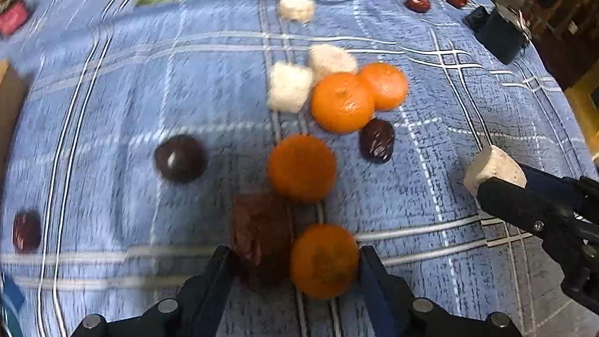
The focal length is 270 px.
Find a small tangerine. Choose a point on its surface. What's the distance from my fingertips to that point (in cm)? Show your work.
Where the fingertips would meet: pixel (295, 251), depth: about 13.1 cm
Small tangerine: pixel (324, 260), depth: about 10.7 cm
Ahead = object depth - fingertip depth = 10.7 - 13.1 = -2.4 cm
Right of the fingertips: about 1.2 cm
Down from the fingertips: about -0.2 cm
Total distance = sqrt(ahead^2 + right^2 + down^2) = sqrt((-2.4)^2 + 1.2^2 + (-0.2)^2) = 2.7 cm
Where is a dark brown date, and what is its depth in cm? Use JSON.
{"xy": [261, 239], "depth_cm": 11.2}
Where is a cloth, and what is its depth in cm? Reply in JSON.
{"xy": [430, 199], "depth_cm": 15.0}
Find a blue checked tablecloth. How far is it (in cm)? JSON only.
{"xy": [127, 94], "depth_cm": 15.5}
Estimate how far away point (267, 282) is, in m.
0.121
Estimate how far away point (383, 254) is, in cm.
13.4
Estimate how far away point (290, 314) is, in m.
0.118
